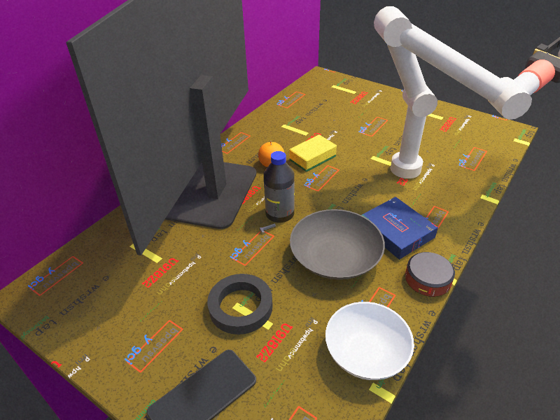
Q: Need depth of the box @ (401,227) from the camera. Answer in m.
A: 0.943
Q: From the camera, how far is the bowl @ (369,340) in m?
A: 0.782
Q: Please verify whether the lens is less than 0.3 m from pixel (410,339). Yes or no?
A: No.
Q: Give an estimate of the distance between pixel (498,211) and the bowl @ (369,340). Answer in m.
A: 1.390
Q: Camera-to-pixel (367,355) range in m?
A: 0.762
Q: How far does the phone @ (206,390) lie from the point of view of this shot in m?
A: 0.718
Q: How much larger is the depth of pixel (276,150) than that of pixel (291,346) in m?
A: 0.330
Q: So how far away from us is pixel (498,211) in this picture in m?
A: 1.931
